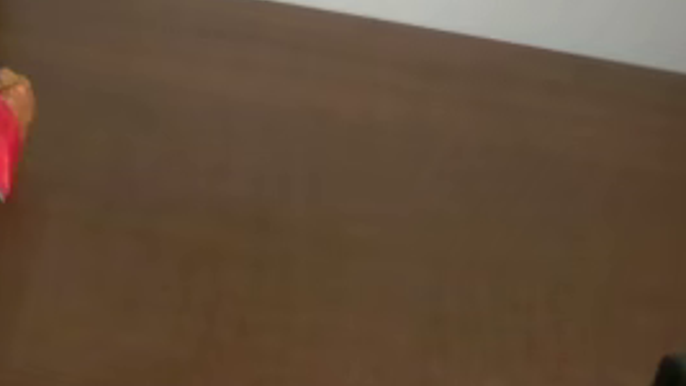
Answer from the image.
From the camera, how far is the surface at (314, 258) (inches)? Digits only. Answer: 15.3
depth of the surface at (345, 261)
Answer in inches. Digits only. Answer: 15.4
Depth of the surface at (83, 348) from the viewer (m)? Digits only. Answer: 0.316
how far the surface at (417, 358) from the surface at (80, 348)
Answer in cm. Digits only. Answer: 13.4
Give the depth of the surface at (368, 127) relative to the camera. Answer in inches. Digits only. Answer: 19.5
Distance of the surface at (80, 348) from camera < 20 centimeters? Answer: no
